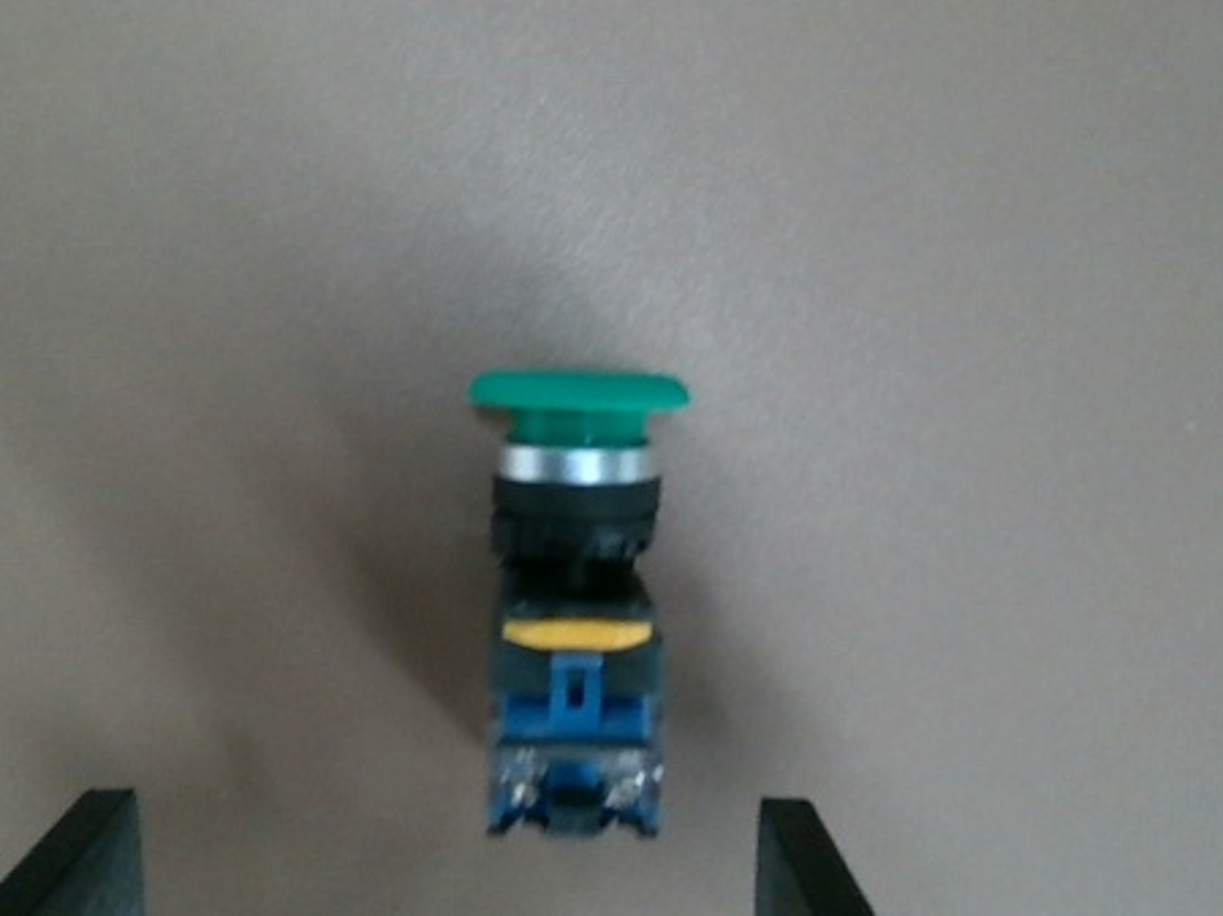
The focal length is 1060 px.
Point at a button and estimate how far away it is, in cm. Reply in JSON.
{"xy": [574, 612], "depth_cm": 17.1}
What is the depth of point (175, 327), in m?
0.200
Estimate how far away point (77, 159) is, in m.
0.197
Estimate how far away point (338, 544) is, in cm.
20.4
